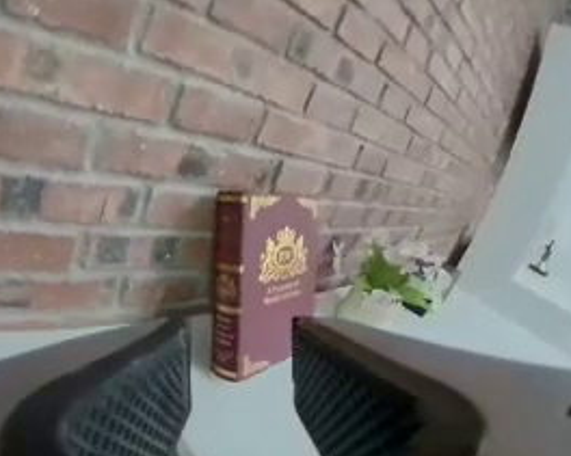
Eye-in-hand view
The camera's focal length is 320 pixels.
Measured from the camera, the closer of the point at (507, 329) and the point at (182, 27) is the point at (182, 27).
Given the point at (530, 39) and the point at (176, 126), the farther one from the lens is the point at (530, 39).
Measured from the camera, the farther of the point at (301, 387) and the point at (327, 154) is the point at (327, 154).
